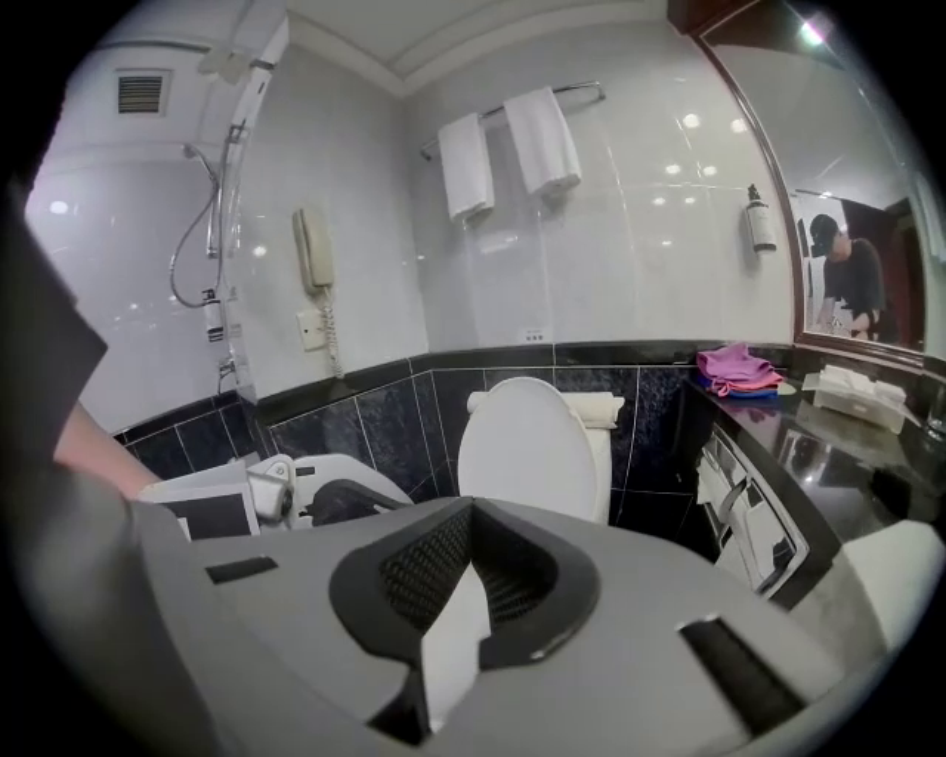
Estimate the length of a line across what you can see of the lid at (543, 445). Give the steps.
Physical span ≈ 29.3 cm
Opposite edges: (466, 430), (591, 455)
Apparent span = √((591 - 466)² + (455 - 430)²) = 127 px
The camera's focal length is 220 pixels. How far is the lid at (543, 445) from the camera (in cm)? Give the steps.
Depth = focal length · physical span / apparent span = 220 · 29.3 / 127 = 50.8 cm
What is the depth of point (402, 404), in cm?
72.4
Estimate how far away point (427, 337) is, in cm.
81.4
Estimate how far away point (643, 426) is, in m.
0.530
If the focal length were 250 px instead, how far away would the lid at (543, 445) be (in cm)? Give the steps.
Depth = focal length · physical span / apparent span = 250 · 29.3 / 127 = 57.7 cm
